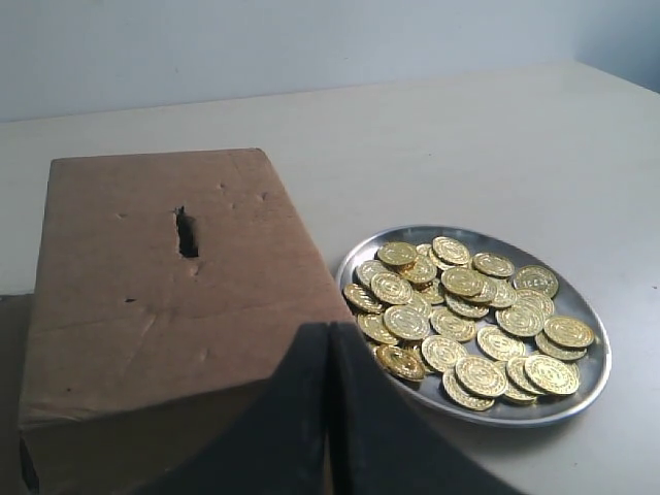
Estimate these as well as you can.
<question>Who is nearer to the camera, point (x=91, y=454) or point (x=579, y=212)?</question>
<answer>point (x=91, y=454)</answer>
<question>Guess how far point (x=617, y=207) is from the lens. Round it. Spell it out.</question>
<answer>fifty-six centimetres</answer>
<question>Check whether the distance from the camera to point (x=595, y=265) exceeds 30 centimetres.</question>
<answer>yep</answer>
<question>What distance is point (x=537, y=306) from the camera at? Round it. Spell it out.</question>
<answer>forty-one centimetres</answer>
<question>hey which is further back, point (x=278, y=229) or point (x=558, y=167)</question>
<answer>point (x=558, y=167)</answer>
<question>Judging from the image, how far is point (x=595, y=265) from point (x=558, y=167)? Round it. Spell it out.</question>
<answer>twenty centimetres</answer>
